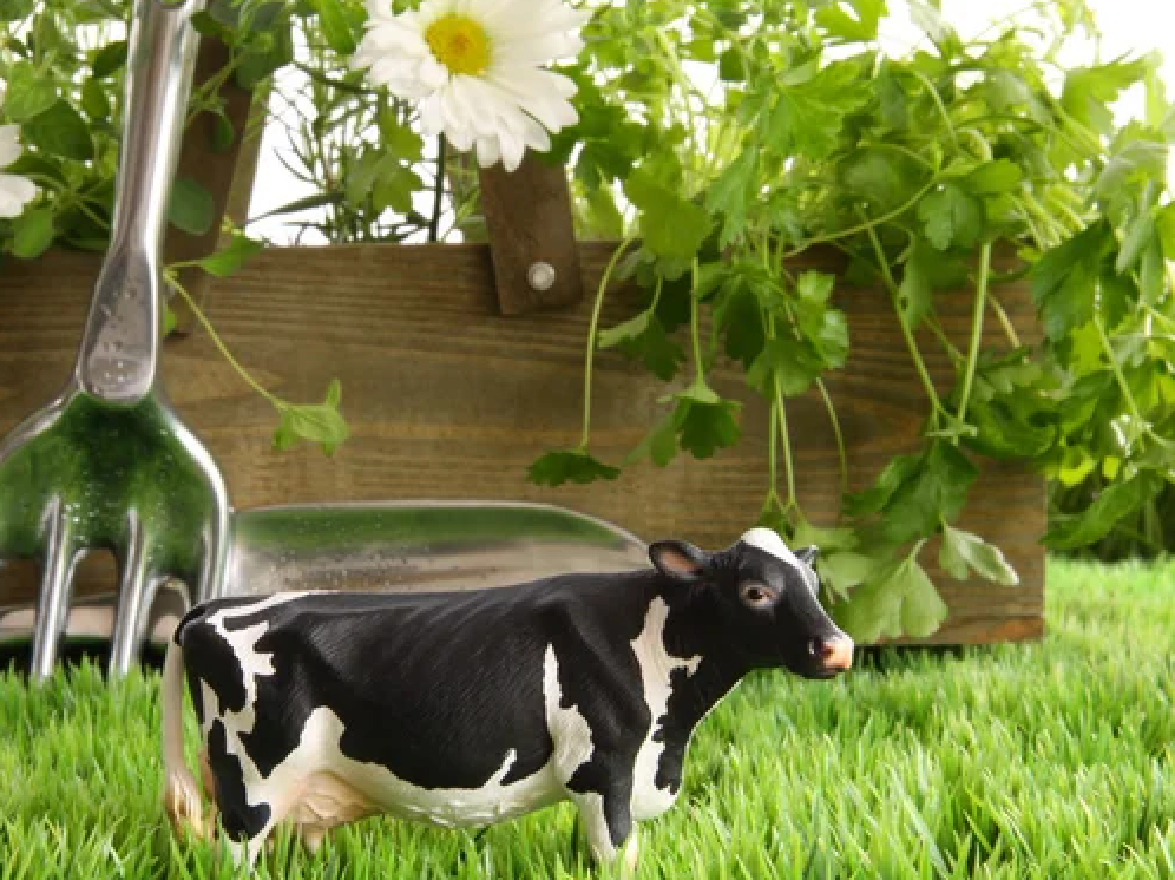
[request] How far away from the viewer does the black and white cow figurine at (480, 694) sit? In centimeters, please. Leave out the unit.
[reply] 42.3
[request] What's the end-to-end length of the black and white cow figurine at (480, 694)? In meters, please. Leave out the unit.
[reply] 0.125
